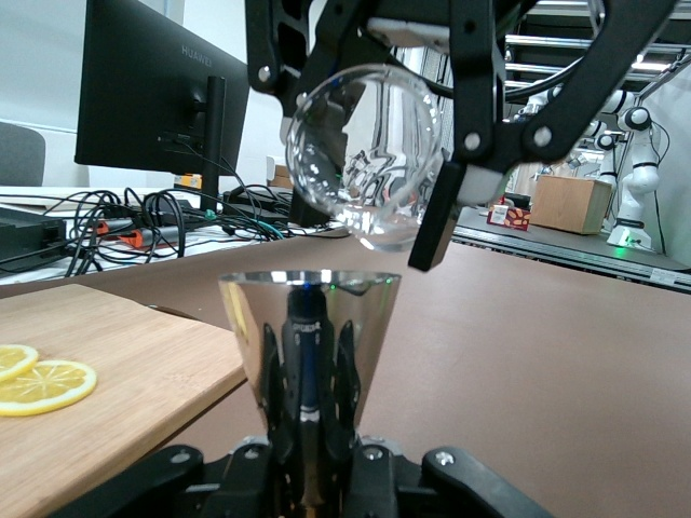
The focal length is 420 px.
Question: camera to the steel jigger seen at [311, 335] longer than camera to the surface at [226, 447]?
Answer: No

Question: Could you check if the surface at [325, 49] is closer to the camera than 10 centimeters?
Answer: No

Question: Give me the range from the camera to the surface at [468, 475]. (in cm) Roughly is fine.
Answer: 10 centimeters

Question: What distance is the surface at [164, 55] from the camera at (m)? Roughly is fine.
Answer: 0.87 meters

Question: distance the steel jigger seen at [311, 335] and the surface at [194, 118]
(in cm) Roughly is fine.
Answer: 104 centimeters

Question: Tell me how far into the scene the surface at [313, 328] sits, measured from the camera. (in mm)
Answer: 92 millimeters

